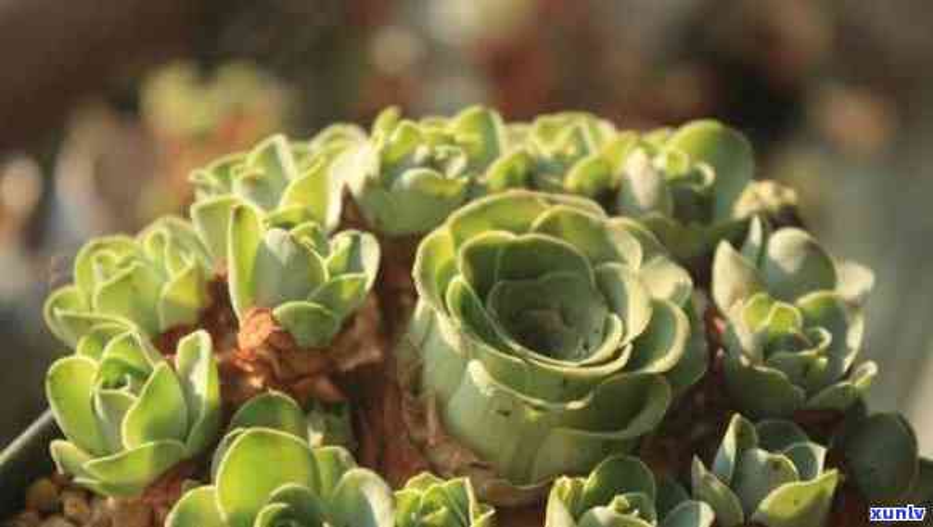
The real-world width of the green succulent rosette near 546,335 is close to 1.8 inches.
